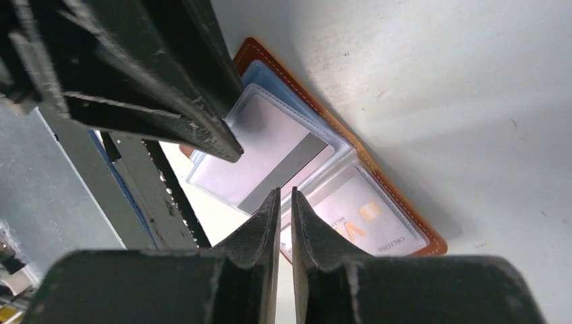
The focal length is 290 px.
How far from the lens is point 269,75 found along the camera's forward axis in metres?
0.157

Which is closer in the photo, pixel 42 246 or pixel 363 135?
pixel 363 135

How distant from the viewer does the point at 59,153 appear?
0.298 m

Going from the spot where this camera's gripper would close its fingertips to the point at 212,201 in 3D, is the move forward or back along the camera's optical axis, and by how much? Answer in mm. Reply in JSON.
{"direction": "forward", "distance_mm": 88}

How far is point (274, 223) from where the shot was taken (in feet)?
0.320

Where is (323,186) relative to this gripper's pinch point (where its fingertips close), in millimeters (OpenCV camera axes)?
(22, -2, 22)

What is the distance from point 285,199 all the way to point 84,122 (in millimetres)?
115

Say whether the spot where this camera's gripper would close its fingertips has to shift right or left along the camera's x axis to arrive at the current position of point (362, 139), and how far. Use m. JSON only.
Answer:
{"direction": "right", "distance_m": 0.042}

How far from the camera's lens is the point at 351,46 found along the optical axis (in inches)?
5.54

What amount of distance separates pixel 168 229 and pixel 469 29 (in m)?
0.279

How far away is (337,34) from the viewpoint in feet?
0.462

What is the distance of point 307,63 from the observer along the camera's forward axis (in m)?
0.154

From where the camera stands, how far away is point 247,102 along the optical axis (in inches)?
6.17

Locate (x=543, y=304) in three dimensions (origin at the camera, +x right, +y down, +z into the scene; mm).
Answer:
(140, 78, 158)

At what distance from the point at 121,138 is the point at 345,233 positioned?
7.91 inches

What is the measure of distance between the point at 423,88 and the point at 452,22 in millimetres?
29

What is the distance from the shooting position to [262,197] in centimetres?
19.4

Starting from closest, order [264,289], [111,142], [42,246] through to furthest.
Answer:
[264,289], [111,142], [42,246]

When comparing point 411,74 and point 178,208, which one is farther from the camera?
point 178,208

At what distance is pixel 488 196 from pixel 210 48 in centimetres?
15.3

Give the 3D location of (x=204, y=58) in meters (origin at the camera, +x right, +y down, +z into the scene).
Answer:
(-0.039, -0.048, 0.135)

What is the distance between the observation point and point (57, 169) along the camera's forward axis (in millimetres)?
315

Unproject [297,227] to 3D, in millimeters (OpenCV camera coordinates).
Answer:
(3, 21, 94)

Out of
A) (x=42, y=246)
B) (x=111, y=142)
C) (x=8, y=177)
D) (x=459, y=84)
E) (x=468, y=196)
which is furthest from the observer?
(x=42, y=246)

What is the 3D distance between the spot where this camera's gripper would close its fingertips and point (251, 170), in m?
0.041

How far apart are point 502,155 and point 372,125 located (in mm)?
61

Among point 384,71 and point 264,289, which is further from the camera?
point 384,71
